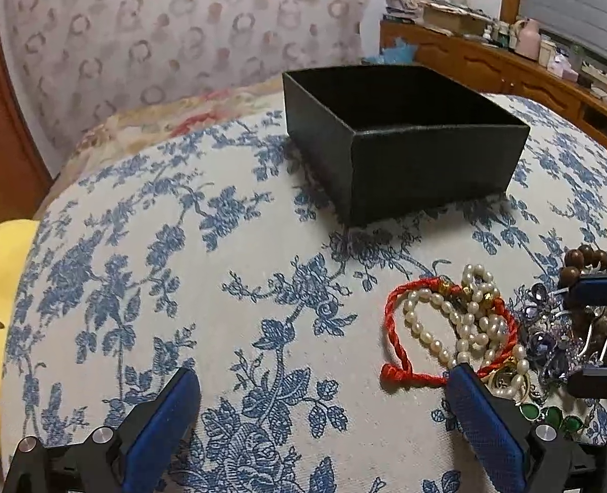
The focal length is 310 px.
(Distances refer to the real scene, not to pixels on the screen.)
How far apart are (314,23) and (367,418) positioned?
218.6cm

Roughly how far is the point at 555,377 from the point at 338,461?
10.0 centimetres

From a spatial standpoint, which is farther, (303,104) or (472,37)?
(472,37)

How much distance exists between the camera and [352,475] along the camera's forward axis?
85mm

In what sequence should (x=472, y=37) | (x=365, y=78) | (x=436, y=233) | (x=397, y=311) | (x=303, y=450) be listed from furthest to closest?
(x=472, y=37), (x=365, y=78), (x=436, y=233), (x=397, y=311), (x=303, y=450)

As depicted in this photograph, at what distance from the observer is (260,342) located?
12.5cm

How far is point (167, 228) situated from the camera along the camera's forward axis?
181 mm

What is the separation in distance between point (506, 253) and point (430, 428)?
110 millimetres

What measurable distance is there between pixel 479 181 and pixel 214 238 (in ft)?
0.54

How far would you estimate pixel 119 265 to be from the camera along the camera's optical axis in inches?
6.41

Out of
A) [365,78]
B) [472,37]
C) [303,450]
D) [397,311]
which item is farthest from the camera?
[472,37]

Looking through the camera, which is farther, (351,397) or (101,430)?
(351,397)

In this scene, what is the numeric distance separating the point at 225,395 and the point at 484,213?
0.18m

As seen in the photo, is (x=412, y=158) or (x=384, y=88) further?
(x=384, y=88)

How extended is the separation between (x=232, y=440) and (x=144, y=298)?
0.285 feet

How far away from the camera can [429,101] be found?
0.777 feet

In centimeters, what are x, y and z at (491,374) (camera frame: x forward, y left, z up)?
(9.8, -7.4, -4.9)

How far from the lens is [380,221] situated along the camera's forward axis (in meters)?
0.17

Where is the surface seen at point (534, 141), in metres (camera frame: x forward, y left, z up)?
(0.255, -0.245, 0.124)

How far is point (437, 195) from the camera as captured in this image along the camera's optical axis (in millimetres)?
169

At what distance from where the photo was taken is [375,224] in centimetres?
17.0

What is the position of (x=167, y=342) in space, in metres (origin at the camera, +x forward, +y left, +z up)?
(0.127, 0.063, -0.042)

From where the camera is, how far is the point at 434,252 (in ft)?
0.50
